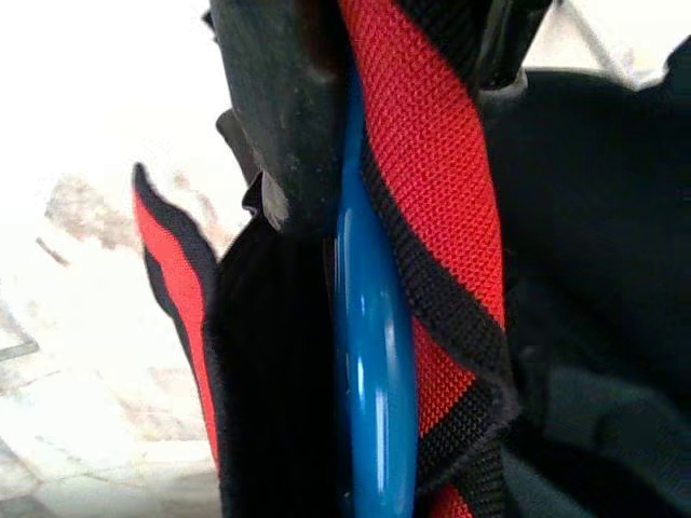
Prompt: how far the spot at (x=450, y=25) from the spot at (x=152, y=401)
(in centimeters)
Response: 114.0 centimeters

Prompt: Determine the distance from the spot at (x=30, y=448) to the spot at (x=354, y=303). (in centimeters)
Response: 134.4 centimeters

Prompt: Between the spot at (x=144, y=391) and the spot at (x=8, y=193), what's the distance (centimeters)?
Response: 51.0 centimeters

